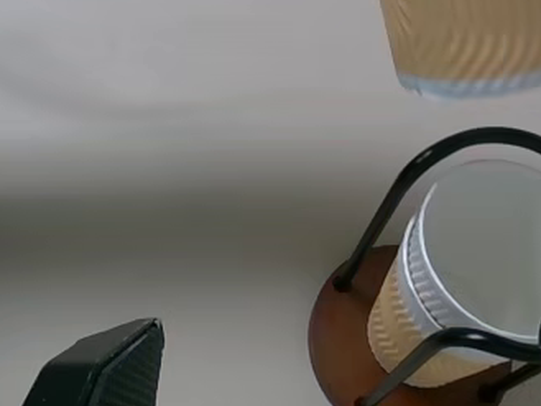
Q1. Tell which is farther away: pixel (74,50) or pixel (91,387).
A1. pixel (74,50)

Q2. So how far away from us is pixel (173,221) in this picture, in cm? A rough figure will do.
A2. about 34 centimetres

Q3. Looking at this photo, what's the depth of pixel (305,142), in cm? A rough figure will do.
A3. about 38 centimetres

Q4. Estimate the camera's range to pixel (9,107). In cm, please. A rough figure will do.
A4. about 36 centimetres

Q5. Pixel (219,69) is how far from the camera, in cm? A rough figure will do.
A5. about 39 centimetres

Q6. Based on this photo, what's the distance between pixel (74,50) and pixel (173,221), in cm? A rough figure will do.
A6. about 12 centimetres

